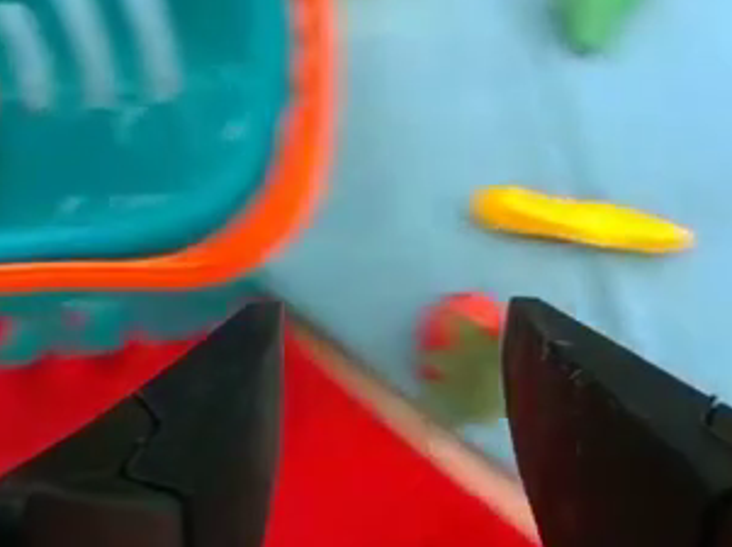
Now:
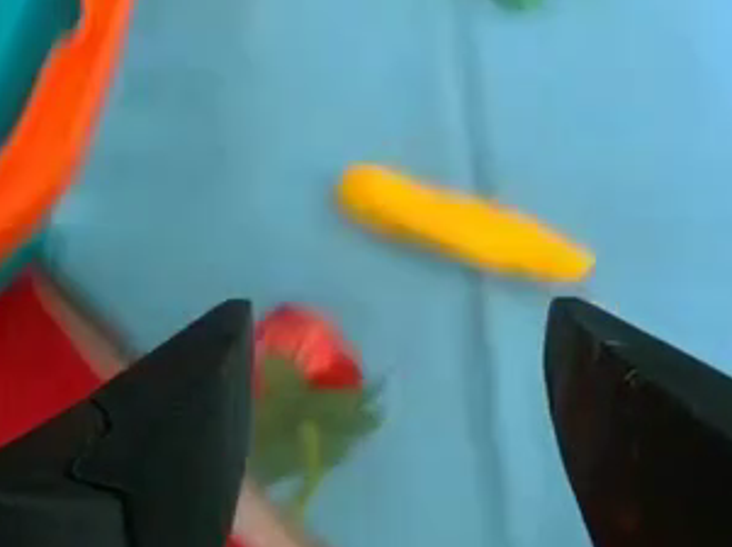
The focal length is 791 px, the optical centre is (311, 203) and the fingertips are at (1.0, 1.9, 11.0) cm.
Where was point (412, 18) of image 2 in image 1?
[508, 74]
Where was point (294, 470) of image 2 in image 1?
[478, 411]
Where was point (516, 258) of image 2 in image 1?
[627, 240]
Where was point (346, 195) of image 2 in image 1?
[480, 209]
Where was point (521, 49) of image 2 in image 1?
[600, 85]
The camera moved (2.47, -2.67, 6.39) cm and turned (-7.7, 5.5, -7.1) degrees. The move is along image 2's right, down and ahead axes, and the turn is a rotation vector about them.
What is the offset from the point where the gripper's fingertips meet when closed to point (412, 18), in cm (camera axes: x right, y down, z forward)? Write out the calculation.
Match in image 1: (508, 74)
Lens distortion: small
With the camera's turn undone = (508, 74) rotated by (7.7, -5.5, 7.1) degrees = (455, -13)
Parallax in x = 455 − 412 = 43 px
Pixels from centre = 455 − 311 = 144 px
Depth = (focal length × move right − pixels from centre × move ahead) ÷ parallax = (791 × 2.47 − 144 × 6.39) ÷ 43 = (1953.77 − 920.16) ÷ 43 = 1033.61 ÷ 43 = 24.0 cm
Right of the camera = (x − centre x) × depth ÷ focal length = (412 − 311) × 24.0 ÷ 791 = 3.1 cm
Down from the camera = (y − centre y) × depth ÷ focal length = (18 − 203) × 24.0 ÷ 791 = -5.6 cm
From the fingertips = (right, down, depth) − fingertips = (3.1, -5.6, 24.0) − (1.0, 1.9, 11.0) = (2.1, -7.5, 13.0) cm
Between the fingers? no
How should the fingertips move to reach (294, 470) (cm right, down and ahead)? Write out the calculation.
Match in image 1: (478, 411)
Lens distortion: small
With the camera's turn undone = (478, 411) rotated by (7.7, -5.5, 7.1) degrees = (377, 312)
Parallax in y = 312 − 470 = -158 px
Pixels from centre = 312 − 203 = 109 px
Depth = (focal length × move down − pixels from centre × move ahead) ÷ parallax = (791 × (-2.67) − 109 × 6.39) ÷ (-158) = (-2111.97 − 696.51) ÷ (-158) = -2808.48 ÷ (-158) = 17.8 cm
Right of the camera = (x − centre x) × depth ÷ focal length = (294 − 311) × 17.8 ÷ 791 = -0.4 cm
Down from the camera = (y − centre y) × depth ÷ focal length = (470 − 203) × 17.8 ÷ 791 = 6.0 cm
From the fingertips = (right, down, depth) − fingertips = (-0.4, 6.0, 17.8) − (1.0, 1.9, 11.0) = (-1.4, 4.1, 6.8) cm
Between the fingers? no
